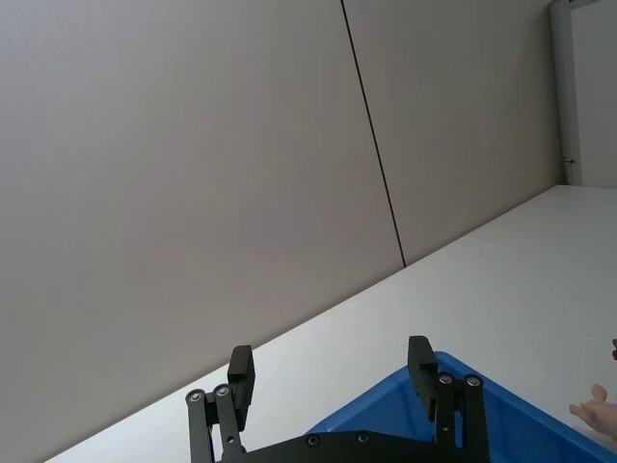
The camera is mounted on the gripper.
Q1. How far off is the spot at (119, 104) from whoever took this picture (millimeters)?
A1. 435 millimeters or so.

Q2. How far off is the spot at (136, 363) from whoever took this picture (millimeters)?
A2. 481 millimeters or so.

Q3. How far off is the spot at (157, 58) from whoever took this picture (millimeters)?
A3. 447 millimeters or so.

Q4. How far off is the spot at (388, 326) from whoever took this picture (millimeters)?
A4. 511 millimeters or so.

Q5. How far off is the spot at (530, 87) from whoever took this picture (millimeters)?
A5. 717 millimeters or so.

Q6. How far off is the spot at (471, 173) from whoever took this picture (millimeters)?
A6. 699 millimeters or so.

